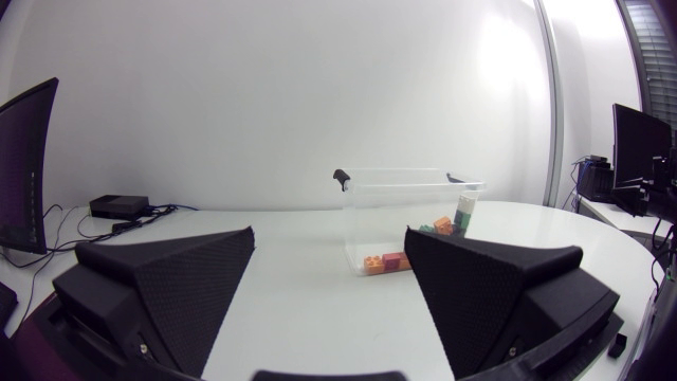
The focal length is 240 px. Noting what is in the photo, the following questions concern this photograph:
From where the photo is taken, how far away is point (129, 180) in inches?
27.53

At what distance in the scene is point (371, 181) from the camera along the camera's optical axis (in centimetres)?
54.2

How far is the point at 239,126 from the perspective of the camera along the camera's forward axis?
738mm

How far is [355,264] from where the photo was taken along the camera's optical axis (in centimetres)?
41.4

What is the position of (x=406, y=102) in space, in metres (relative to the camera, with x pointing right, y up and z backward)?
(0.280, 0.253, -0.803)

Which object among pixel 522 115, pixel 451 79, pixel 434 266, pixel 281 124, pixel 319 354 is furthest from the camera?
pixel 522 115

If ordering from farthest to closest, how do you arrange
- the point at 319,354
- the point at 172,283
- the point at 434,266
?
the point at 319,354, the point at 434,266, the point at 172,283

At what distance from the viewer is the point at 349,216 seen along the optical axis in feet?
1.409

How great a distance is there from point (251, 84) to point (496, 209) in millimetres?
1016

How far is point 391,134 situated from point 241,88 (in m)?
0.536

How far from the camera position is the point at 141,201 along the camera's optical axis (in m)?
0.631

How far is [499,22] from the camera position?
2.639 ft

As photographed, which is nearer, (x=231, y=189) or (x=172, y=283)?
(x=172, y=283)

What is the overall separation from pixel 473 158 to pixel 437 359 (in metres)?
0.884

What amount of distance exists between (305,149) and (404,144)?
0.354m

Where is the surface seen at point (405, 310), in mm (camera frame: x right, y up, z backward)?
(118, -211, -310)

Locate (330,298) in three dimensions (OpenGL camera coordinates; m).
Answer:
(0.003, -0.202, -0.347)

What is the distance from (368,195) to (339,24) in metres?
0.656

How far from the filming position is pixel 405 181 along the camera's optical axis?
0.551m

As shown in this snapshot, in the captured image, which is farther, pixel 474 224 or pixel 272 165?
pixel 272 165

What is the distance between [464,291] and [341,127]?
2.458 feet

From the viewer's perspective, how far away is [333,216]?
0.747 meters
